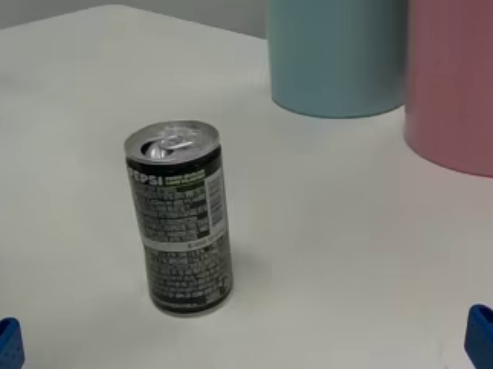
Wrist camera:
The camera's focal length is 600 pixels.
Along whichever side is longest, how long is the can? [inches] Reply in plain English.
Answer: I'd guess 4.4 in.
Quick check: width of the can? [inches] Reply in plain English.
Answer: That'd be about 1.9 in.
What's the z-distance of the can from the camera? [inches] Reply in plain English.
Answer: Maybe 12.5 in.
